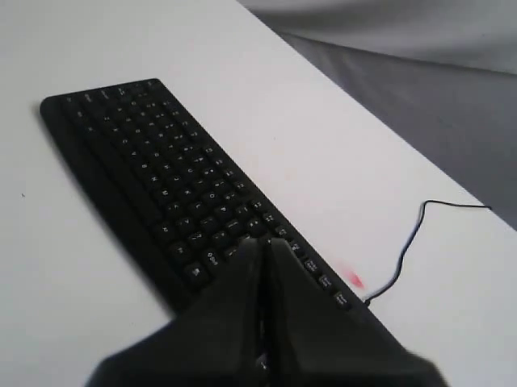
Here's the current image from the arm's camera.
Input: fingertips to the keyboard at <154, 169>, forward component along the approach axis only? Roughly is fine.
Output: Close to 11 inches.
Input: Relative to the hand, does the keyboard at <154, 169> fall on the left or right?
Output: Left, judging by the image.
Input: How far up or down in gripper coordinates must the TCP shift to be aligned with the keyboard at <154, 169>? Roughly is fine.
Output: Shift 2 inches down.
